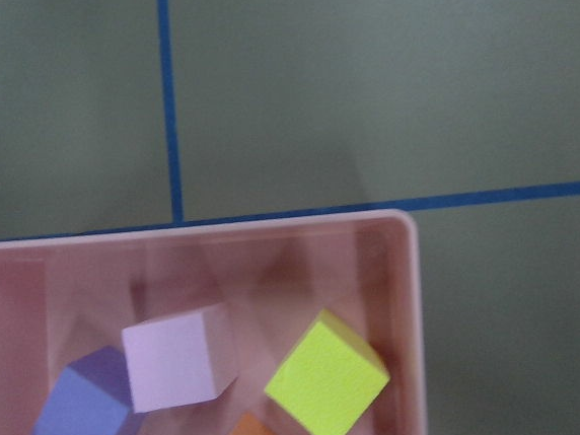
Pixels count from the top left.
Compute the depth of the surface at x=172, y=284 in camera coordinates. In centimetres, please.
About 40.1 cm.
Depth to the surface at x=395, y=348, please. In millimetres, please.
About 369 mm from the camera.
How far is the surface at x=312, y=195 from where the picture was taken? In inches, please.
Somewhere near 15.3 in.
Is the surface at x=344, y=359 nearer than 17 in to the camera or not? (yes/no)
yes
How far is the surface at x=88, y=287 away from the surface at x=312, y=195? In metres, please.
My estimate is 0.214 m.
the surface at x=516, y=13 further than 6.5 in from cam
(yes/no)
yes
